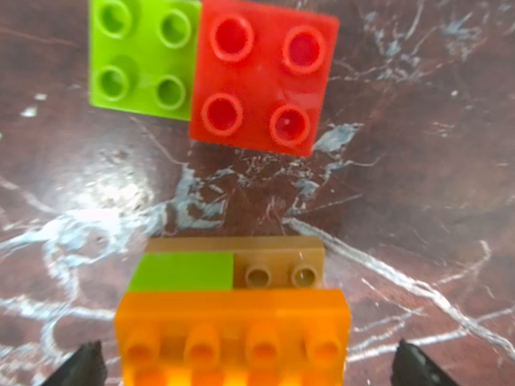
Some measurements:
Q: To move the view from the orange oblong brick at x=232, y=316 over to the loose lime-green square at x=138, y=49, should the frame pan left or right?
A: left
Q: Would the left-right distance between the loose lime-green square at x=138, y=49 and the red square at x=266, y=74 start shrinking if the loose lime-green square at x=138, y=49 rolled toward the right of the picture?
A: yes
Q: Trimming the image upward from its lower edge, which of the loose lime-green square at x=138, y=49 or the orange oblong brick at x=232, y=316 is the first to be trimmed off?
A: the orange oblong brick
